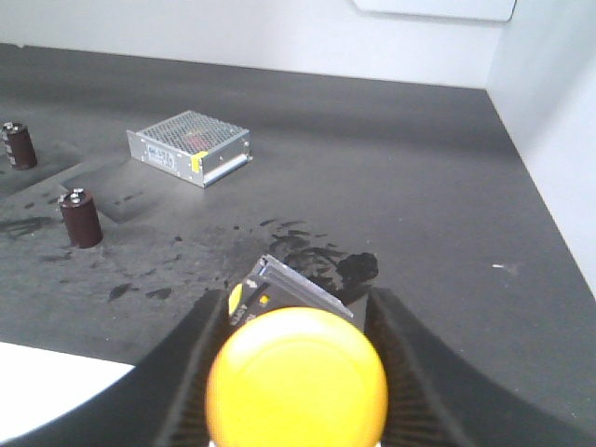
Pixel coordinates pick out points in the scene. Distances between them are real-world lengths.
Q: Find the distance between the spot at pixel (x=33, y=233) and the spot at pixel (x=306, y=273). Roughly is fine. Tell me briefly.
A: That's roughly 11 inches.
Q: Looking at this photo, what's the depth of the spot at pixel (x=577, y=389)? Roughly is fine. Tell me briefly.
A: Roughly 14 inches from the viewpoint.
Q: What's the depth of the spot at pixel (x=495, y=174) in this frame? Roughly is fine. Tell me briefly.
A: Depth: 24 inches.
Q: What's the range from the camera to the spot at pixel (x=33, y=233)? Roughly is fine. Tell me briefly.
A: I'd say 19 inches.
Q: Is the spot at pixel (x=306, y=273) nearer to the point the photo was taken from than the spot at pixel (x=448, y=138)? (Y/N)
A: Y.
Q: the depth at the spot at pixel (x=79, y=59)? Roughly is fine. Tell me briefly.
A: I'd estimate 37 inches.
